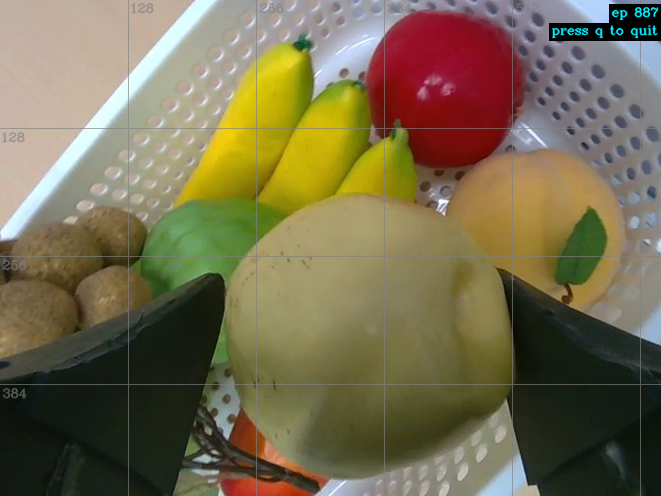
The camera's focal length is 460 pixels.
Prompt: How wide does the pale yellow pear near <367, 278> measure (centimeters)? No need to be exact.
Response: Edge to edge, the pale yellow pear near <367, 278> spans 7 centimeters.

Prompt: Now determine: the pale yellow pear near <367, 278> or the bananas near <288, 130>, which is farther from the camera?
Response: Measured from the camera, the farther of the pale yellow pear near <367, 278> and the bananas near <288, 130> is the bananas.

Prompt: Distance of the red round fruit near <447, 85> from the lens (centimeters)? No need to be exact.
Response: The red round fruit near <447, 85> lies at roughly 20 centimeters from the camera.

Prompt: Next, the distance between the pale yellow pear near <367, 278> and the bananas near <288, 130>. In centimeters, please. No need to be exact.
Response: The Euclidean distance from the pale yellow pear near <367, 278> to the bananas near <288, 130> measures 11 centimeters.

